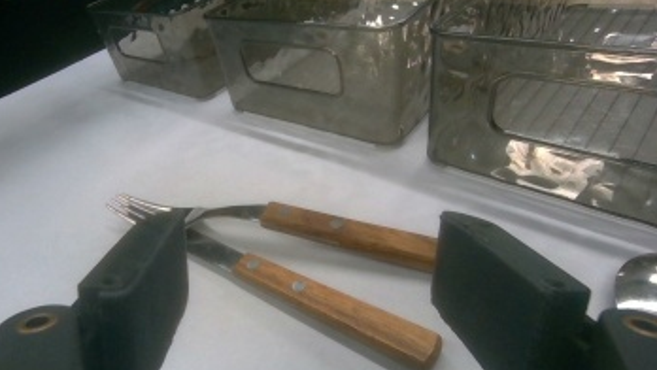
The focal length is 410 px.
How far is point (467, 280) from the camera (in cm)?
8.6
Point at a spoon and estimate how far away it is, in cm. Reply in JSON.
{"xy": [644, 278], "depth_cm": 16.3}
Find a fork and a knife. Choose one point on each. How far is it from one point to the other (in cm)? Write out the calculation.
Fork: at (403, 248), depth ~ 18.2 cm
Knife: at (395, 336), depth ~ 15.5 cm
Difference in the image plane ~ 3.3 cm
Depth difference = 18.2 - 15.5 = 2.7 cm
Total distance = sqrt(difference in the image plane**2 + depth difference**2) = sqrt(3.3**2 + 2.7**2) = 4.3 cm
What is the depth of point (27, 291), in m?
0.230
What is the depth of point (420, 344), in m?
0.151
